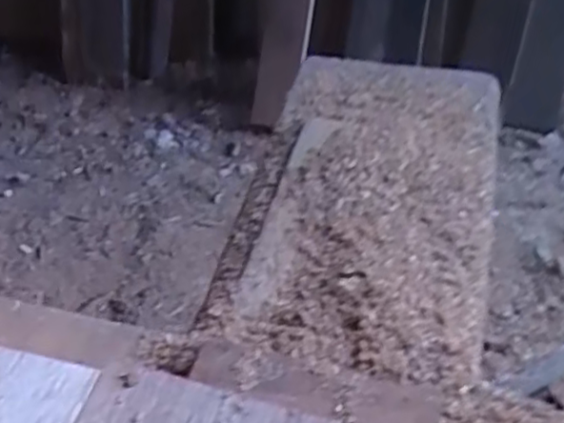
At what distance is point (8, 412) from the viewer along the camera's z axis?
0.41 metres

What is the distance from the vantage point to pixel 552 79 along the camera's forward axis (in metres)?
1.63

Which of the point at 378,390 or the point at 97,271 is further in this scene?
the point at 97,271

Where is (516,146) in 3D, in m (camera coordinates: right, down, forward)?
(0.531, -0.148, 1.632)

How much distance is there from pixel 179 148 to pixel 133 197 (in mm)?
206

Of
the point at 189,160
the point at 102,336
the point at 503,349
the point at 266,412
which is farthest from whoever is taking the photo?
the point at 189,160

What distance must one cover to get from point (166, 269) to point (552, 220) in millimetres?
802

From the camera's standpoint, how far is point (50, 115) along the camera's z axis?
1.96 meters

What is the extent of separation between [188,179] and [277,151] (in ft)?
3.63

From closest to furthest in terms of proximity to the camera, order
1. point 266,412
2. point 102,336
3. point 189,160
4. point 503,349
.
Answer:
1. point 266,412
2. point 102,336
3. point 503,349
4. point 189,160

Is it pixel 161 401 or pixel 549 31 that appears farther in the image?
pixel 549 31

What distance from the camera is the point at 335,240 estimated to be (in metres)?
0.54

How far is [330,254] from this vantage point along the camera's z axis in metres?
0.53

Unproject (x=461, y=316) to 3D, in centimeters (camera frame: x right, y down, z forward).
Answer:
(12.3, 7.2, 49.3)

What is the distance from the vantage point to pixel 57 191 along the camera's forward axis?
1.66 m

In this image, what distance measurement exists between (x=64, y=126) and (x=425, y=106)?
140.6 centimetres

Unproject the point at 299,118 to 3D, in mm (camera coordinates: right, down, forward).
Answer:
(17, -91, 702)

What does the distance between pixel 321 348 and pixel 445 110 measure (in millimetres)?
323

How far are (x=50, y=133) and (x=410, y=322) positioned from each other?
5.116 ft

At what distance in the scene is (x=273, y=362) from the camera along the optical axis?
0.45 meters

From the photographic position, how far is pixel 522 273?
54.37 inches

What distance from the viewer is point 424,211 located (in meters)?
0.57

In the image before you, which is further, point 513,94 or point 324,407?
point 513,94
